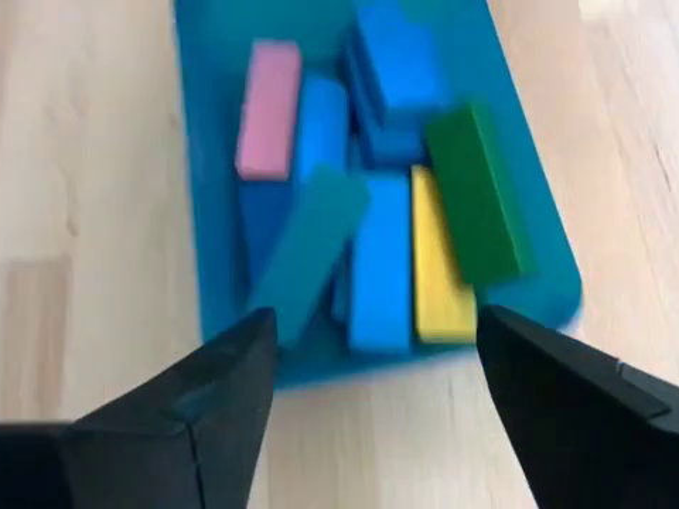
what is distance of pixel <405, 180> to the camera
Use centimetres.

18.6 cm

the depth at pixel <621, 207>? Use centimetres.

22.7 cm

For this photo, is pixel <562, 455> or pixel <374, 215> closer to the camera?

pixel <562, 455>

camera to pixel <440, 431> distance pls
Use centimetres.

19.6 cm

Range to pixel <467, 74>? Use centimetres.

18.5 cm

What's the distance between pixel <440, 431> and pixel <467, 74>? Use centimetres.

15.0 cm

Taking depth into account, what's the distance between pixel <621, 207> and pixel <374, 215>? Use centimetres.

13.5 cm

